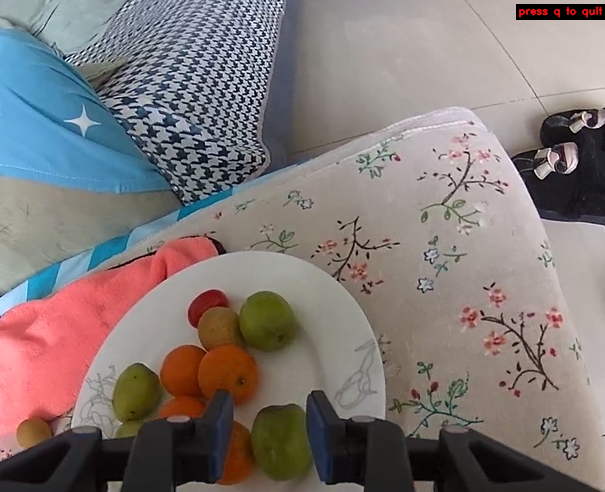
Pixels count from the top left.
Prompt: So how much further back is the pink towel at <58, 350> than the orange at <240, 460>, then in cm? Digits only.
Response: 11.0

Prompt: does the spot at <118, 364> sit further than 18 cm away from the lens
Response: yes

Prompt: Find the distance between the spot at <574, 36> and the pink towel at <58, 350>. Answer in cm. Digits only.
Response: 113.3

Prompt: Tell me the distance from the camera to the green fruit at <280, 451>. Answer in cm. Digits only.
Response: 17.0

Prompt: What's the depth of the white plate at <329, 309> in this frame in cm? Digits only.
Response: 22.2

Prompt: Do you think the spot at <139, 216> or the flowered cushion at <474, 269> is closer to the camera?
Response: flowered cushion at <474, 269>

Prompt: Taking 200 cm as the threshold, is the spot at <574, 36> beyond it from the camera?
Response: no

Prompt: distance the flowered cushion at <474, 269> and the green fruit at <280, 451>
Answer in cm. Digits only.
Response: 13.5

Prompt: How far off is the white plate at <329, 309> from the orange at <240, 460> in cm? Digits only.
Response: 8.9

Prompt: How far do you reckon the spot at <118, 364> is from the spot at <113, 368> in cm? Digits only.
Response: 0.5

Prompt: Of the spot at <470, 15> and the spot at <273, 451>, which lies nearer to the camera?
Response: spot at <273, 451>

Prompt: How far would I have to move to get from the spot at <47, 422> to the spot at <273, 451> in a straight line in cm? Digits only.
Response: 21.8

